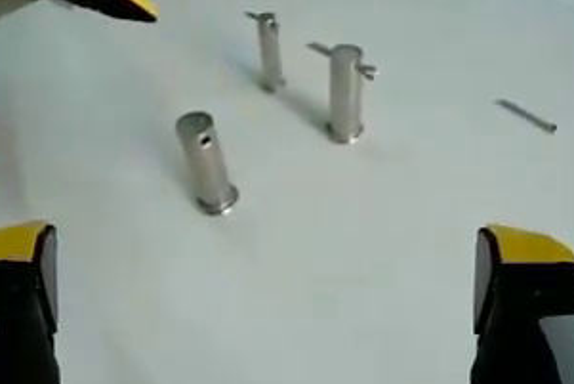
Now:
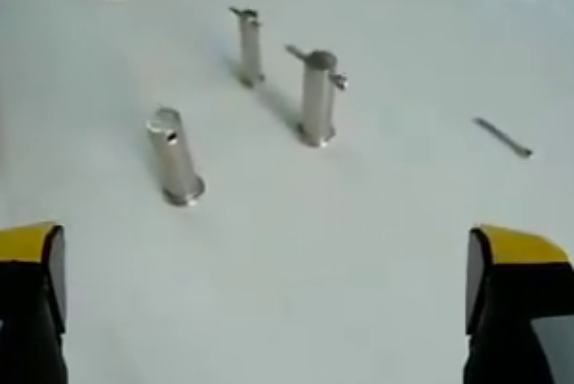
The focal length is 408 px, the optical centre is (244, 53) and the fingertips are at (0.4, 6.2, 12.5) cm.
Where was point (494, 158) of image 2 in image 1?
[519, 137]
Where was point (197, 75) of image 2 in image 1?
[217, 84]
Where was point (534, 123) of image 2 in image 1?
[553, 98]
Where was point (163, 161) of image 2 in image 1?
[195, 170]
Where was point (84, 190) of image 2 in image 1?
[113, 206]
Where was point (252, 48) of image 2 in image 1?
[272, 52]
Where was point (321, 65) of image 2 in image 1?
[345, 60]
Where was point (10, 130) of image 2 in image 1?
[29, 155]
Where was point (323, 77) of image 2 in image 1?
[349, 70]
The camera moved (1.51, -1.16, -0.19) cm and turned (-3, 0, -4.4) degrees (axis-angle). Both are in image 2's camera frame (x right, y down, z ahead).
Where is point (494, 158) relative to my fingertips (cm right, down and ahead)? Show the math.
In image 1: (519, 137)
Lens distortion: too large to triangulate
Estimated depth ~ 23.4 cm
Right of the camera ~ 17.1 cm
Down from the camera ~ 7.2 cm
From the fingertips = (right, down, depth) - fingertips = (17.1, 7.2, 23.4) - (0.4, 6.2, 12.5) = (16.7, 1.0, 10.9) cm
Between the fingers? no
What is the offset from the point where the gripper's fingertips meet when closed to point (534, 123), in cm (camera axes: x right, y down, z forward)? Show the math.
In image 1: (553, 98)
Lens distortion: too large to triangulate
Estimated depth ~ 25.4 cm
Right of the camera ~ 22.5 cm
Down from the camera ~ 5.4 cm
From the fingertips = (right, down, depth) - fingertips = (22.5, 5.4, 25.4) - (0.4, 6.2, 12.5) = (22.1, -0.8, 12.9) cm
Between the fingers? no
